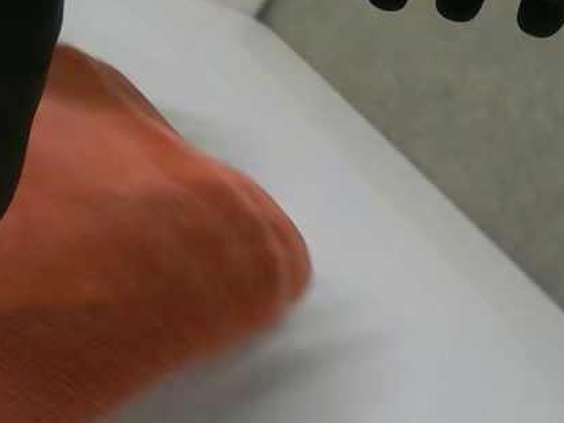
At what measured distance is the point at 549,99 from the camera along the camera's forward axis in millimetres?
611

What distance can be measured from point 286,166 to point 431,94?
0.337 metres

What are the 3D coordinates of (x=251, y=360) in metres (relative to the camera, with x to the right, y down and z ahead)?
(-0.014, 0.070, 0.255)

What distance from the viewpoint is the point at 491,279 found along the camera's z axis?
536 mm

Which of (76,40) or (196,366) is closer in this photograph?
(196,366)

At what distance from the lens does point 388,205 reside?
1.728 feet

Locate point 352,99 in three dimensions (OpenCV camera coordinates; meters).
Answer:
(0.104, -0.163, 0.787)

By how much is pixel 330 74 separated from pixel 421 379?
1.906 feet

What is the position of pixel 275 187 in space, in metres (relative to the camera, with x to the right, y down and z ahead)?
(-0.004, -0.018, 0.411)

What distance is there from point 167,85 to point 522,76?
0.424 meters

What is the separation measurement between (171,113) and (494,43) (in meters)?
0.439

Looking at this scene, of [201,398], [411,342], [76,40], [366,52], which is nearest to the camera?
[201,398]

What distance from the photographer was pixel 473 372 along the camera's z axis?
0.363 metres

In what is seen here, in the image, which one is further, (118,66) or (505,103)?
(505,103)

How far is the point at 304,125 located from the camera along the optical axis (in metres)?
0.574

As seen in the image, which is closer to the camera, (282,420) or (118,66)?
(282,420)

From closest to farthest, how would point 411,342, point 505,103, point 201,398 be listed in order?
point 201,398 < point 411,342 < point 505,103

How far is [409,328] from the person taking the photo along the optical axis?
35.9 cm

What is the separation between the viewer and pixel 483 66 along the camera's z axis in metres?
0.661

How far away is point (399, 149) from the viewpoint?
73.6 centimetres

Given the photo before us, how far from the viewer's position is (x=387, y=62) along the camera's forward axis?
29.59 inches

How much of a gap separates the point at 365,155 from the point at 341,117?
97 mm

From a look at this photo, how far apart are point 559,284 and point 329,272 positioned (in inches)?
14.76
